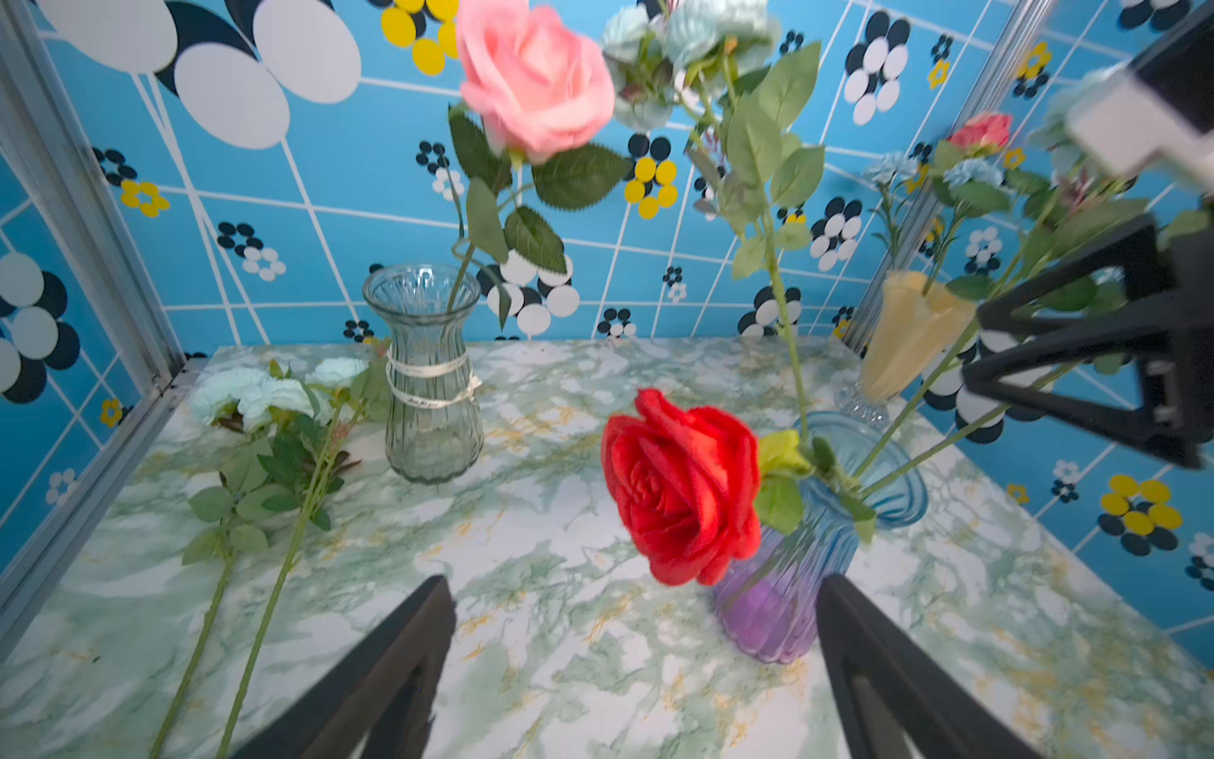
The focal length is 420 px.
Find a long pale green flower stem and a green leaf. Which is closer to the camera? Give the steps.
Long pale green flower stem: at (229, 555), depth ≈ 37.8 cm
Green leaf: at (579, 175), depth ≈ 24.2 cm
Depths: 24.2 < 37.8
Closer: green leaf
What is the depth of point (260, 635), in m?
0.324
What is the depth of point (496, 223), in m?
0.228
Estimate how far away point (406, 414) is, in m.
0.431
